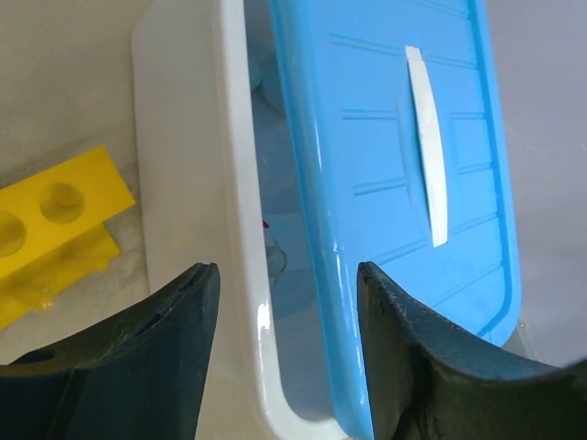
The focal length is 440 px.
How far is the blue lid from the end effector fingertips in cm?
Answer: roughly 18.6 cm
